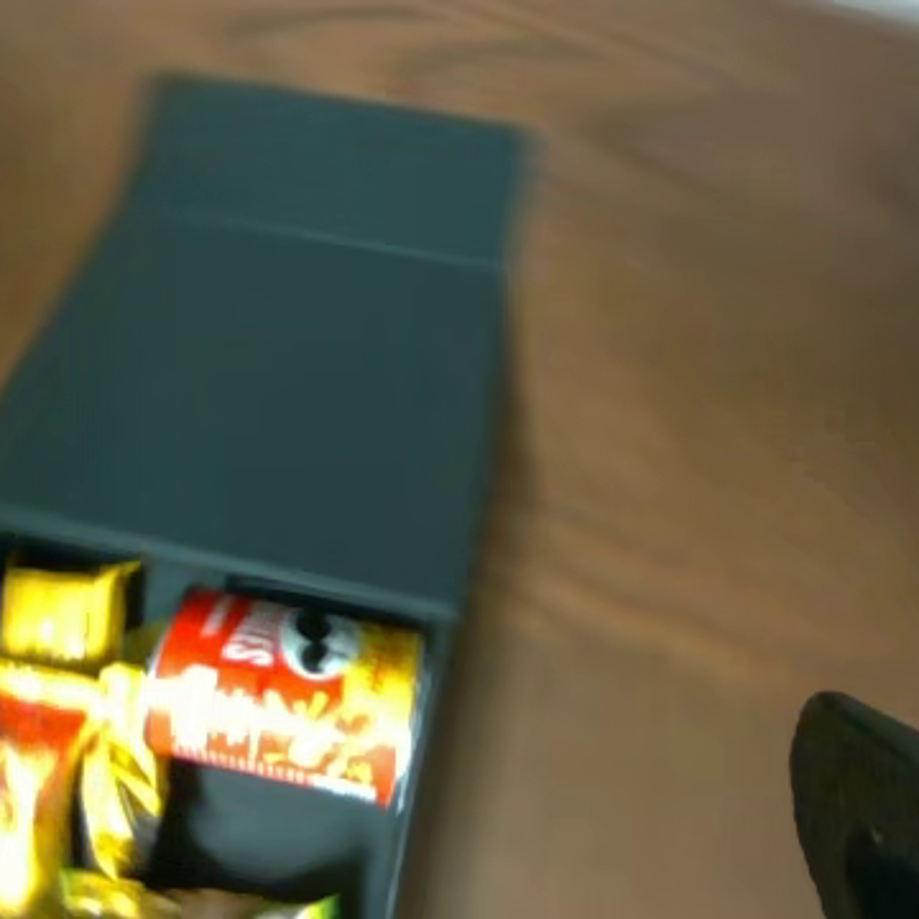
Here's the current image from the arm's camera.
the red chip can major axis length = 98 mm
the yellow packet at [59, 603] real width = 50 mm
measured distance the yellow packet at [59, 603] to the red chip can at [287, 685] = 113 mm
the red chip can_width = 63 mm
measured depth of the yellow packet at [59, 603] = 350 mm
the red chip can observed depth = 305 mm
